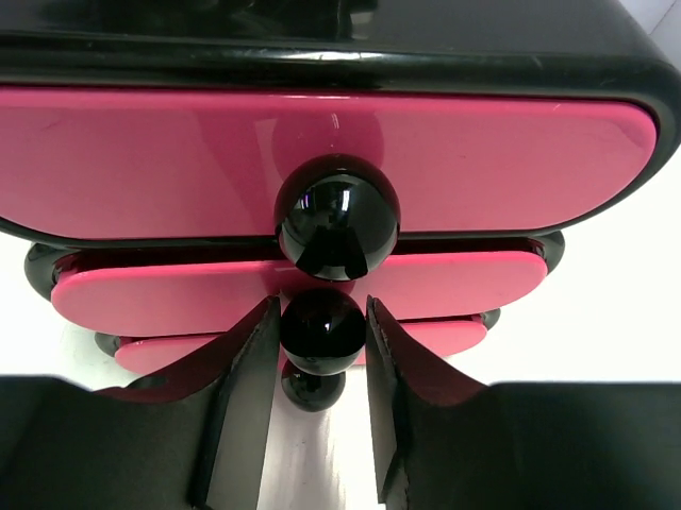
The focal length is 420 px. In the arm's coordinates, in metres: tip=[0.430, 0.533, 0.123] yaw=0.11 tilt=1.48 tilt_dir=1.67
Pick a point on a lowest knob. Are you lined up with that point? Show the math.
Lowest knob: at (312, 388)
Going straight down, the gripper lands at: (323, 307)
Error right in the picture ~ 0.001 m
Error up in the picture ~ -0.014 m
Picture right, in the arm's axes = (cos(yaw), sin(yaw)) = (cos(0.11), sin(0.11)) = (0.994, 0.110)
Picture up, in the arm's axes = (-sin(yaw), cos(yaw)) = (-0.110, 0.994)
Move = error right * picture right + error up * picture up = 0.001 * (0.994, 0.110) + (-0.014) * (-0.110, 0.994) = (0.003, -0.014) m
New position = tip + move = (0.430, 0.533) + (0.003, -0.014) = (0.433, 0.519) m
Distance to move = sqrt(0.003**2 + (-0.014)**2) = 0.014 m
Lined up (within 0.02 m)? 0.014 < 0.02, so yes
